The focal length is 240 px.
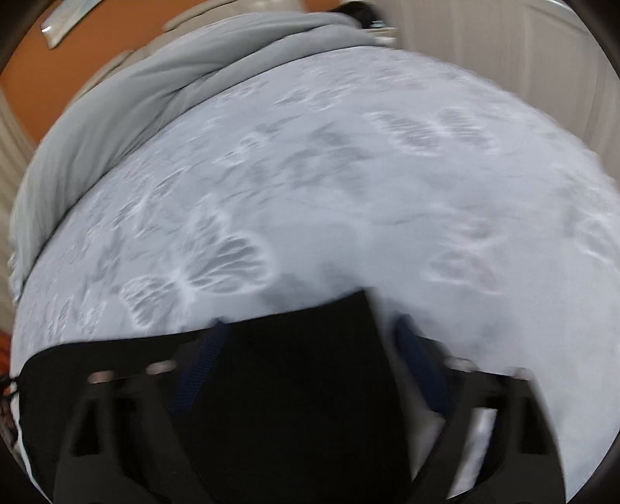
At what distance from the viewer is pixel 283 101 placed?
340 millimetres

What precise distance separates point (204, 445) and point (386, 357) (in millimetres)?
119

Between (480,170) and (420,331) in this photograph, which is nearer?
(420,331)

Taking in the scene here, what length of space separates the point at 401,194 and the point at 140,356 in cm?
24.2

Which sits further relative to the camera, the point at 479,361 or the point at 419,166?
the point at 419,166

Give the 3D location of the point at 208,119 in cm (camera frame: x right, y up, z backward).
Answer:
(-20.3, 26.9, -40.1)

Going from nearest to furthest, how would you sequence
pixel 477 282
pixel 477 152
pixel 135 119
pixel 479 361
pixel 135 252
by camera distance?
1. pixel 479 361
2. pixel 477 282
3. pixel 477 152
4. pixel 135 252
5. pixel 135 119

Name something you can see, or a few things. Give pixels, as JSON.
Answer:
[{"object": "grey blanket", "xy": [116, 116]}]

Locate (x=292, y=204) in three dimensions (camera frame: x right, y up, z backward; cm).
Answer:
(-1.3, 4.0, -19.6)

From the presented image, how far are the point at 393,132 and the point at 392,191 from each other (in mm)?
94

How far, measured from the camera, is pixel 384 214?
166mm

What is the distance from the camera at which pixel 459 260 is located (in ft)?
0.43

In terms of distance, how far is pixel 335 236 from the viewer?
167mm

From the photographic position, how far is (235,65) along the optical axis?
0.51 meters

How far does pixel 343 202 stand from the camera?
18.2 cm

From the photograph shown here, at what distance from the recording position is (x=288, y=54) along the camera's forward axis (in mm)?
518

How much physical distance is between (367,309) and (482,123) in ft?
0.88

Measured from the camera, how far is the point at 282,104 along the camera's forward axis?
0.33 metres
